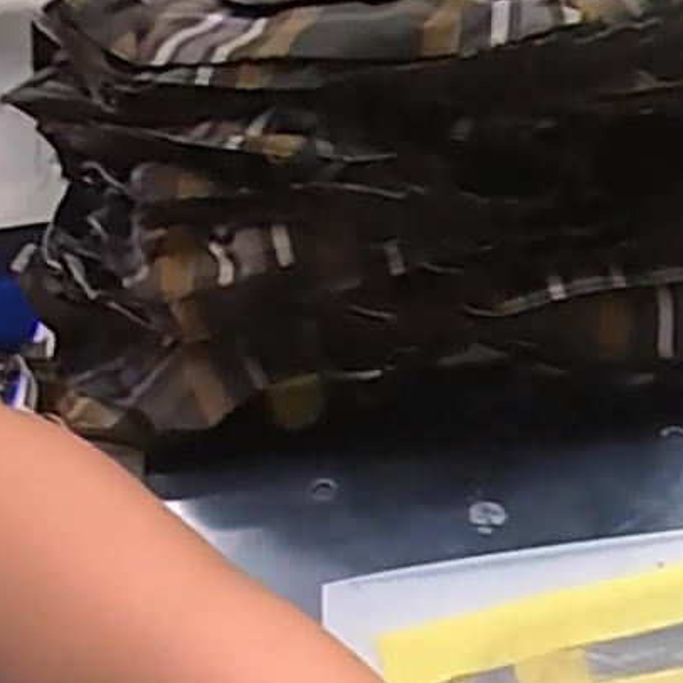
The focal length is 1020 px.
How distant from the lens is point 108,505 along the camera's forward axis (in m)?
0.319

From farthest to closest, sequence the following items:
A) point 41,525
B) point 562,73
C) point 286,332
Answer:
point 286,332 > point 562,73 > point 41,525

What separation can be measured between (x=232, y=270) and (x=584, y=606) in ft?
0.607

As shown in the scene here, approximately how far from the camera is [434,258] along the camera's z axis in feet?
1.320

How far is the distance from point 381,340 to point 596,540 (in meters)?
0.134

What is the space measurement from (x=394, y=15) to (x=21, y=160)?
73.5 cm

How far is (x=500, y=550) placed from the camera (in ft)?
1.237

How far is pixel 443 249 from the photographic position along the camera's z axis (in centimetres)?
39.7

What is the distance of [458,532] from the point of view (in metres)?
0.394

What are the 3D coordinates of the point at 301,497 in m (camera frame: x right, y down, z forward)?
(-0.016, 0.063, 0.421)

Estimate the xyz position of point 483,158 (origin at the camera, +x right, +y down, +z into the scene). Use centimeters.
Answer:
(5.4, -6.9, 38.4)

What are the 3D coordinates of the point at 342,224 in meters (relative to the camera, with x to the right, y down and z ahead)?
(0.001, -0.046, 0.405)

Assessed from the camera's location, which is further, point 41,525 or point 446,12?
point 446,12

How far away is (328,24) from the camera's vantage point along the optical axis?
15.79 inches

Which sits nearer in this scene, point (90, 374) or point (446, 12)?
point (446, 12)

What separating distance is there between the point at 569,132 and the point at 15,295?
575 millimetres

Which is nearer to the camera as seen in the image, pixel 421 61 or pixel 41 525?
pixel 41 525

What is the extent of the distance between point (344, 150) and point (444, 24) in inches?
2.37

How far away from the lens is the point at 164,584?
284 millimetres

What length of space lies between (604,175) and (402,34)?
0.096m

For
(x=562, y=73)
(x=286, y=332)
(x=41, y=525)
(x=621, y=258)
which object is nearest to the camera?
(x=41, y=525)

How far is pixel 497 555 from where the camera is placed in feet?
1.235

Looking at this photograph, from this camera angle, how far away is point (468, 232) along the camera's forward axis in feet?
1.262
